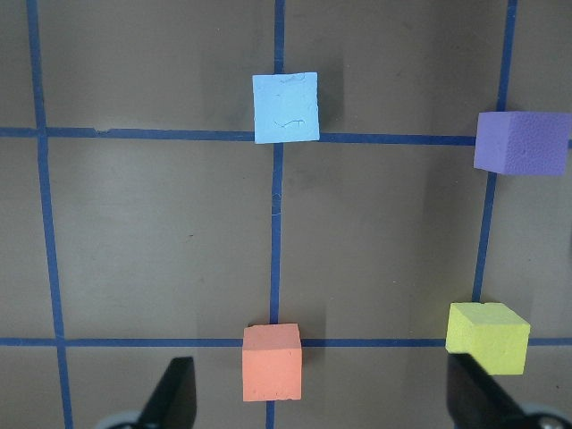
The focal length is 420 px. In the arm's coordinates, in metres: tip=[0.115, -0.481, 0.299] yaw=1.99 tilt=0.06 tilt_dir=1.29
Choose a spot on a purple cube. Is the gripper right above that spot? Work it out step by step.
Purple cube: at (517, 142)
Going straight down, the gripper lands at: (287, 226)
Offset right in the picture: about 0.216 m
Offset up in the picture: about 0.086 m
Picture right, in the arm's axes = (cos(yaw), sin(yaw)) = (cos(1.99), sin(1.99)) = (-0.407, 0.913)
Picture up, in the arm's axes = (-sin(yaw), cos(yaw)) = (-0.913, -0.407)
Move = offset right * picture right + offset up * picture up = 0.216 * (-0.407, 0.913) + 0.086 * (-0.913, -0.407) = (-0.166, 0.162) m
Goal = tip + move = (0.115, -0.481) + (-0.166, 0.162) = (-0.051, -0.319) m
Length of the move = sqrt((-0.166)^2 + 0.162^2) = 0.232 m
Lined up (within 0.02 m)? 0.232 >= 0.02, so no
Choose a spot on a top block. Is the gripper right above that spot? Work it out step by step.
Top block: at (284, 97)
Going straight down, the gripper lands at: (287, 226)
Offset right in the picture: about -0.002 m
Offset up in the picture: about 0.130 m
Picture right, in the arm's axes = (cos(yaw), sin(yaw)) = (cos(1.99), sin(1.99)) = (-0.407, 0.913)
Picture up, in the arm's axes = (-sin(yaw), cos(yaw)) = (-0.913, -0.407)
Move = offset right * picture right + offset up * picture up = -0.002 * (-0.407, 0.913) + 0.130 * (-0.913, -0.407) = (-0.118, -0.055) m
Goal = tip + move = (0.115, -0.481) + (-0.118, -0.055) = (-0.003, -0.536) m
Length of the move = sqrt((-0.118)^2 + (-0.055)^2) = 0.130 m
Lined up (within 0.02 m)? 0.130 >= 0.02, so no
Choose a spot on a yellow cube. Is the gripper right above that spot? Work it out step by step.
Yellow cube: at (487, 331)
Going straight down, the gripper lands at: (287, 226)
Offset right in the picture: about 0.204 m
Offset up in the picture: about -0.107 m
Picture right, in the arm's axes = (cos(yaw), sin(yaw)) = (cos(1.99), sin(1.99)) = (-0.407, 0.913)
Picture up, in the arm's axes = (-sin(yaw), cos(yaw)) = (-0.913, -0.407)
Move = offset right * picture right + offset up * picture up = 0.204 * (-0.407, 0.913) + (-0.107) * (-0.913, -0.407) = (0.015, 0.230) m
Goal = tip + move = (0.115, -0.481) + (0.015, 0.230) = (0.130, -0.251) m
Length of the move = sqrt(0.015^2 + 0.230^2) = 0.230 m
Lined up (within 0.02 m)? 0.230 >= 0.02, so no
